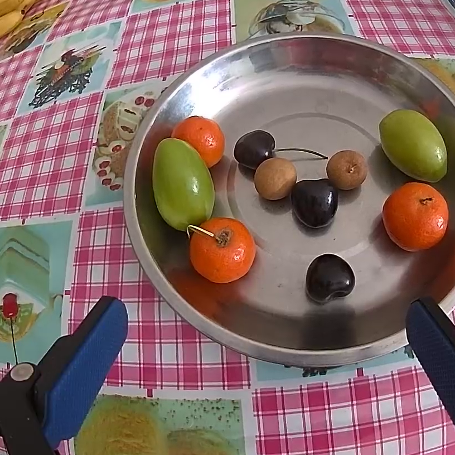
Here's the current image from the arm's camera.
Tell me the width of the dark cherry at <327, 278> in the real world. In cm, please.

2.8 cm

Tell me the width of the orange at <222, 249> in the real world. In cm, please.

3.8 cm

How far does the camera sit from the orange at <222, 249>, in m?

0.184 m

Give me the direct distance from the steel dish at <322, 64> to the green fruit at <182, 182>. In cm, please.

15.4 cm

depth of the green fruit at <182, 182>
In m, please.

0.194 m

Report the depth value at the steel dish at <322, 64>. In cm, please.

26.1 cm

